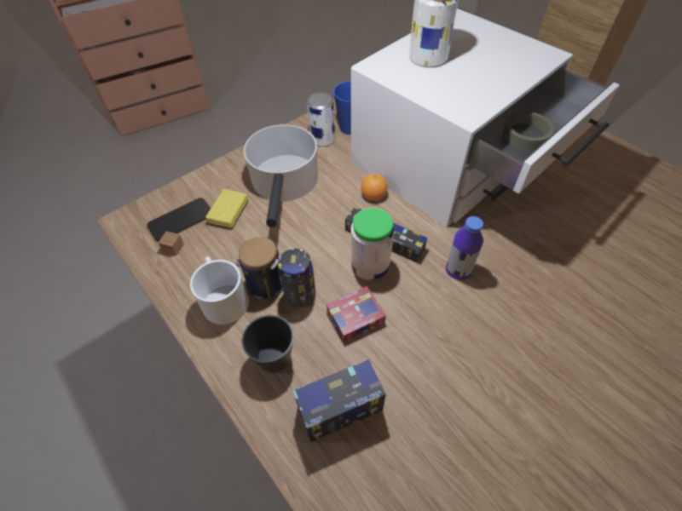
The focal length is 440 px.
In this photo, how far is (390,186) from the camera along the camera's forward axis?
1.068 m

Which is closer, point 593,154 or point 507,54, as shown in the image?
point 507,54

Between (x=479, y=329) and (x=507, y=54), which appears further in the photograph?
(x=507, y=54)

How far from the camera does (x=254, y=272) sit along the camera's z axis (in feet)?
2.696

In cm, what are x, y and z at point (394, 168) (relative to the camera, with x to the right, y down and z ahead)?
(12.2, -20.0, 101.6)

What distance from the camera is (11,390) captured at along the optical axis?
1673 mm

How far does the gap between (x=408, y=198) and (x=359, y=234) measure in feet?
0.898

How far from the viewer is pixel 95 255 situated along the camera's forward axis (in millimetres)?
2048

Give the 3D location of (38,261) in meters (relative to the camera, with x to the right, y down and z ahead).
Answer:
(-1.387, 0.025, 2.036)

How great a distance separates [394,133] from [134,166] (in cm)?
192.7

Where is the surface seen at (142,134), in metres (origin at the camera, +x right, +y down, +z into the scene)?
(-1.149, -0.704, 2.572)

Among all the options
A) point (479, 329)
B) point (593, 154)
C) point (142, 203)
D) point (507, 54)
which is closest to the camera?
point (479, 329)

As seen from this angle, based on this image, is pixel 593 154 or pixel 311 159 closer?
pixel 311 159

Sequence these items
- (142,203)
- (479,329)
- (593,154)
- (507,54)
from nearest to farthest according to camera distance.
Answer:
1. (479,329)
2. (507,54)
3. (142,203)
4. (593,154)

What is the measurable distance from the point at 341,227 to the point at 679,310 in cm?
69.8

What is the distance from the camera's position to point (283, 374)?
0.804 metres

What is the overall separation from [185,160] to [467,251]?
1.995 meters

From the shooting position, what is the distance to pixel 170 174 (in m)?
2.367

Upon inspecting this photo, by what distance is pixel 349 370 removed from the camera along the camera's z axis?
2.367ft

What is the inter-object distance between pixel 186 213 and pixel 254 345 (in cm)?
40.2

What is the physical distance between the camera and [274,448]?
0.729 meters

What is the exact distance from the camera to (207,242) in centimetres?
99.0

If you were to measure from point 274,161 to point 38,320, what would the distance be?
4.585ft
